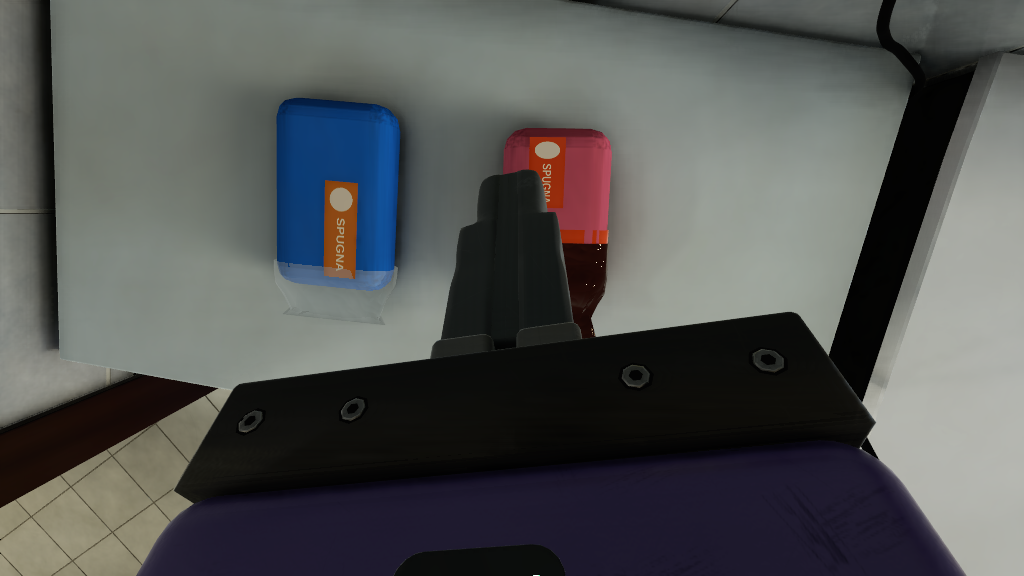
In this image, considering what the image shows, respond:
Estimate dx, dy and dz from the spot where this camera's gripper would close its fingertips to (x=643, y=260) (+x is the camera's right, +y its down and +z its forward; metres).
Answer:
(0.112, 0.004, 0.220)

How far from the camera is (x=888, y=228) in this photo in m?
0.404

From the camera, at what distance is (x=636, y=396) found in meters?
0.059

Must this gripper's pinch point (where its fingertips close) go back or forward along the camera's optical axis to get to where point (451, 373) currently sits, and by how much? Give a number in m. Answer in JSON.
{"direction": "back", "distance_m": 0.083}

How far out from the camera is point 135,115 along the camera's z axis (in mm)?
374

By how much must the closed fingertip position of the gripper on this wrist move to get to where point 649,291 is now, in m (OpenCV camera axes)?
(0.119, 0.031, 0.224)

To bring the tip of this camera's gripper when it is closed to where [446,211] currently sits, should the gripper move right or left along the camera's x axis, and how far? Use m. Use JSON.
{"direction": "left", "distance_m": 0.059}

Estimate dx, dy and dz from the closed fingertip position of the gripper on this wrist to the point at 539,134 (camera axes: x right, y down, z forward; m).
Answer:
(0.018, -0.084, 0.161)

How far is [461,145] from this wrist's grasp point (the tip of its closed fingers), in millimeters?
236

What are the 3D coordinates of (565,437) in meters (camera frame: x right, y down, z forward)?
(0.007, 0.020, 0.056)

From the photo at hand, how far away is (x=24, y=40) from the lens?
37.0 centimetres

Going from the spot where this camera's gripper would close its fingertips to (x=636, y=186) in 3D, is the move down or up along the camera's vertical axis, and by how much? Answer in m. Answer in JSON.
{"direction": "up", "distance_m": 0.057}

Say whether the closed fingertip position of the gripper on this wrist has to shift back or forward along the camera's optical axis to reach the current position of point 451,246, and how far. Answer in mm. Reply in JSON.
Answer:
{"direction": "forward", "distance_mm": 227}

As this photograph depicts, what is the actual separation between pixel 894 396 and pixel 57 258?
756mm

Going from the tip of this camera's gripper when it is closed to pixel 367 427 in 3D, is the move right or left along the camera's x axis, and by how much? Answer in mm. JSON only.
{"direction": "left", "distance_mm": 23}

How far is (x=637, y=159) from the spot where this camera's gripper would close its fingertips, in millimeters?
244

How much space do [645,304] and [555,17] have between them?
248 millimetres

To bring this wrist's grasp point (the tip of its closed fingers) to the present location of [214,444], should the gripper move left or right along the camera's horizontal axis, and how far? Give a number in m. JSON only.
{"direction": "left", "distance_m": 0.048}

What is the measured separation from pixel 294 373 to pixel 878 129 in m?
0.546

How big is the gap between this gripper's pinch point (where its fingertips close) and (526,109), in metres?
0.237
